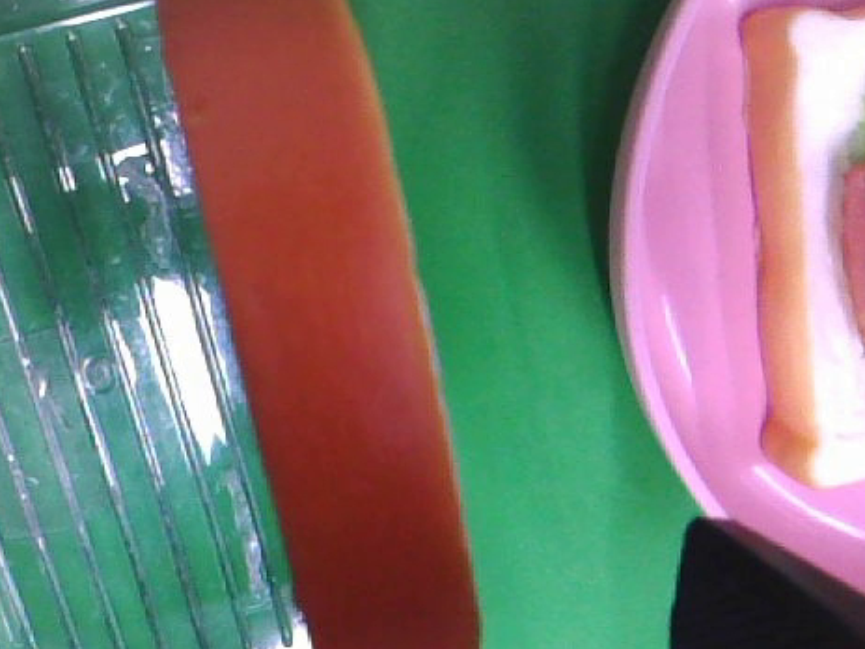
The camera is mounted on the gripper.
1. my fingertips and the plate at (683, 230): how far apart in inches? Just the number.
5.5
